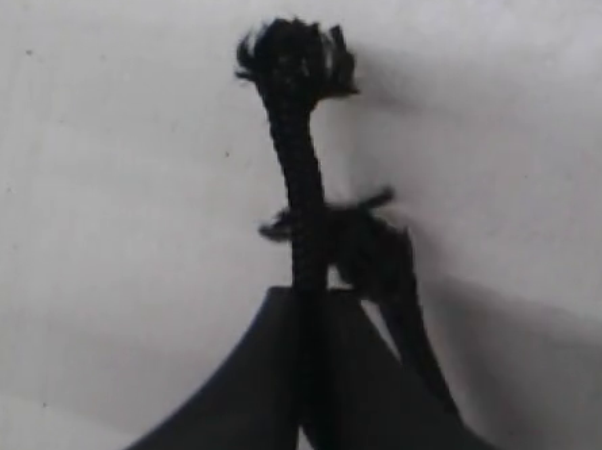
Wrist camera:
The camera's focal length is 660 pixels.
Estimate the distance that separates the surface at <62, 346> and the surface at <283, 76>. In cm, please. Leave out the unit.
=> 10.2
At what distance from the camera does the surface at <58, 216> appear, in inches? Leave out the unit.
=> 6.8
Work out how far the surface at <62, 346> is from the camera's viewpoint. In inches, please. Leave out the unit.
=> 7.1
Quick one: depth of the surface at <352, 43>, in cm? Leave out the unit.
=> 15.0
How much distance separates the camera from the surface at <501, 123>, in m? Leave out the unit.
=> 0.148
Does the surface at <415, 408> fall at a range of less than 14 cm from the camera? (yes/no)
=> Yes
